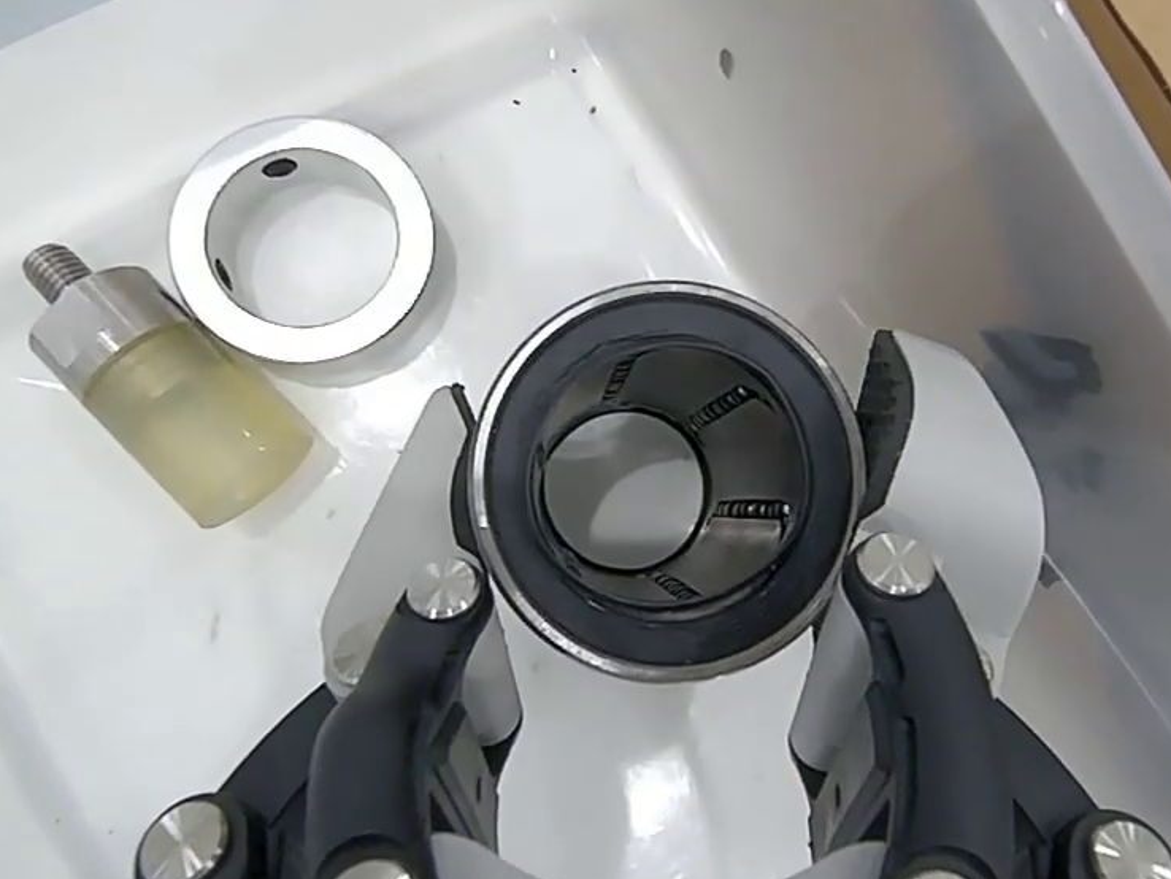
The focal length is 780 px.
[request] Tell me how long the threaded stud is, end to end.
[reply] Around 2.7 inches.
